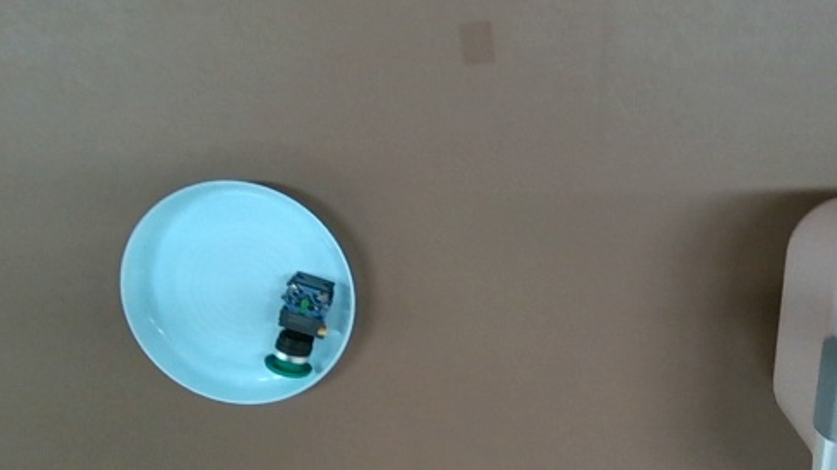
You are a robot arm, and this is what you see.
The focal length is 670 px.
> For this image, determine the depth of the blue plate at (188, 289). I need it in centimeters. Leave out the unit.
54.4
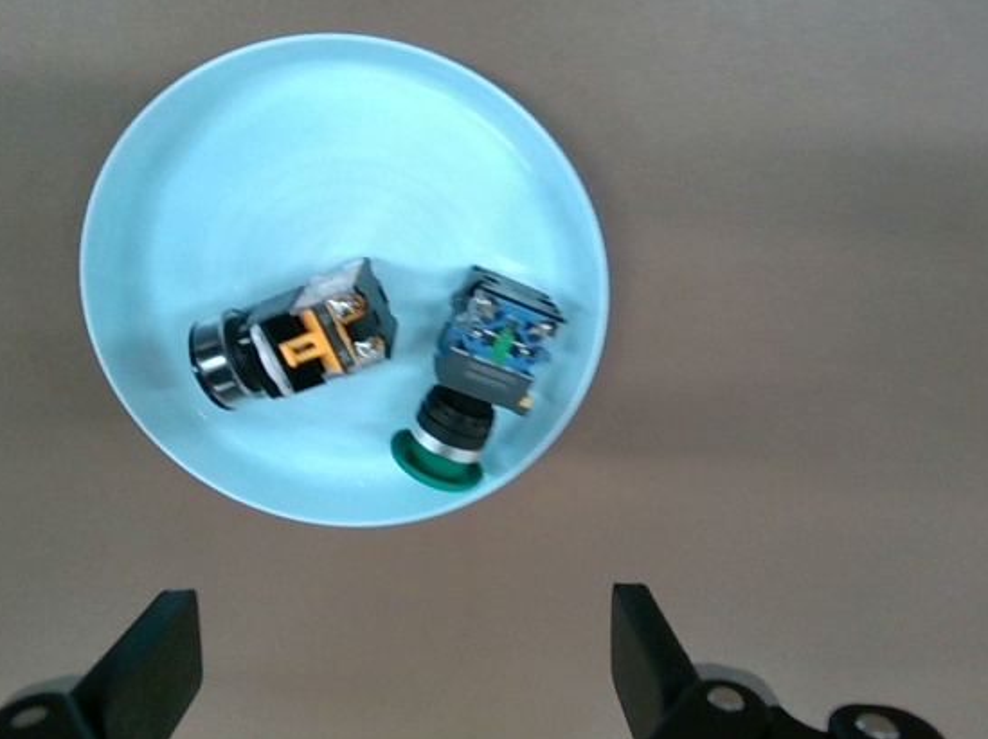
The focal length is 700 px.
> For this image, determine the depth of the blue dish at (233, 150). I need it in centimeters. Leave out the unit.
24.3
